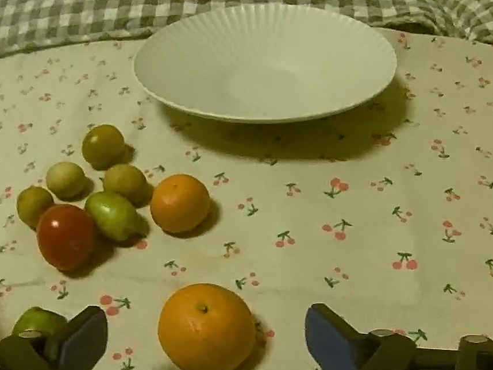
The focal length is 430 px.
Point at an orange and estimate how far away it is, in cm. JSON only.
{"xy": [205, 330], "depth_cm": 17.2}
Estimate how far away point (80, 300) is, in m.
0.225
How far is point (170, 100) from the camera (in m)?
0.294
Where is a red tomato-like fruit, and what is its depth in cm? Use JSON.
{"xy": [65, 231], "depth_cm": 22.6}
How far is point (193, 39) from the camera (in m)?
0.378
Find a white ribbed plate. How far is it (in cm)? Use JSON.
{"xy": [243, 62], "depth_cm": 37.5}
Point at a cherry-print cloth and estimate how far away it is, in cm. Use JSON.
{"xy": [458, 205], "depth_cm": 24.0}
